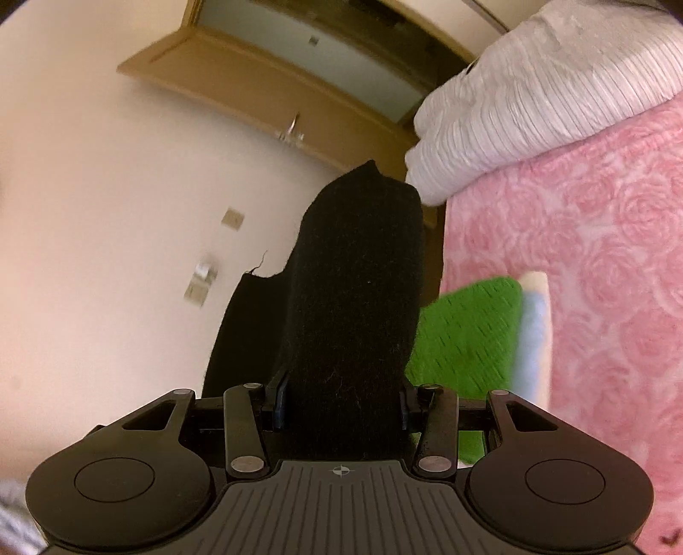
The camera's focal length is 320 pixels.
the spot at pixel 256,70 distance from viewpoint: 1.49 m
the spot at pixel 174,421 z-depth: 0.07 m
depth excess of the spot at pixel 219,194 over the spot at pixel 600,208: 0.97 m
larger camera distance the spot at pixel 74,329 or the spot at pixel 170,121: The spot at pixel 170,121
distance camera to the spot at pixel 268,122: 1.39 m
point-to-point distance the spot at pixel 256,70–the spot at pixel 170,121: 0.61 m
